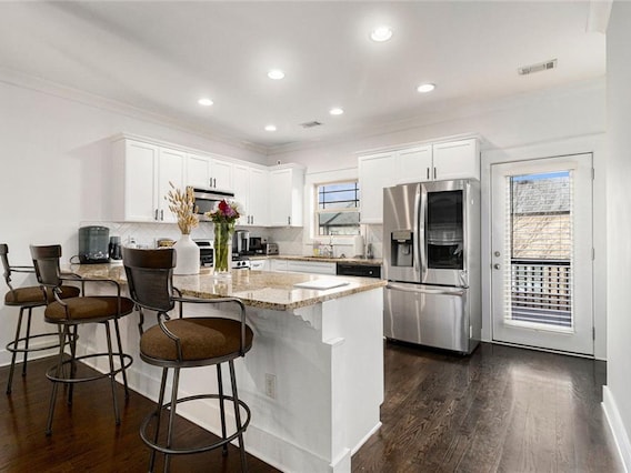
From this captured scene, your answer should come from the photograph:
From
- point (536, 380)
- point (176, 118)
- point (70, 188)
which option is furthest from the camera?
point (176, 118)

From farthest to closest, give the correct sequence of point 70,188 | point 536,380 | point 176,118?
point 176,118, point 70,188, point 536,380

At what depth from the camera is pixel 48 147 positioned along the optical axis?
3.52 meters

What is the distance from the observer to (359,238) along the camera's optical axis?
504 cm

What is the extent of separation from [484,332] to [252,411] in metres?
3.20

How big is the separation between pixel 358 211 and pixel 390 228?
1.21 meters

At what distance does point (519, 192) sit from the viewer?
3986mm

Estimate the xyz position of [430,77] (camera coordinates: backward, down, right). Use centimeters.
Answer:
(-349, -156, 112)

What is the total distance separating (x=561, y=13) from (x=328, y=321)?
270cm

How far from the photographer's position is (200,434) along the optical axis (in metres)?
2.10

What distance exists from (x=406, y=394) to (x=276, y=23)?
2950mm

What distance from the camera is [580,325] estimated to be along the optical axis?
12.1 feet

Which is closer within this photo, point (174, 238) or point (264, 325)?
point (264, 325)

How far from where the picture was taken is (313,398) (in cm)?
173

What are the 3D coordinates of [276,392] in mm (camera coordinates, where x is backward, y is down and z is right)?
(-1883, 840, -214)

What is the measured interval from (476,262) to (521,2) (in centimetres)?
246

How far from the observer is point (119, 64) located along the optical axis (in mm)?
3153

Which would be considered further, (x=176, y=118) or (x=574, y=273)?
(x=176, y=118)

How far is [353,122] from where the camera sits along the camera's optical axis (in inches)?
191

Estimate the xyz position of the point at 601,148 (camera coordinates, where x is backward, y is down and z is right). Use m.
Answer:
(-3.61, -0.88, 2.84)

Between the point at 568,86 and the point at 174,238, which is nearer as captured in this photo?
the point at 568,86

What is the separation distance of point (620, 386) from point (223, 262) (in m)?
2.55

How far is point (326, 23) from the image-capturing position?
8.47 ft
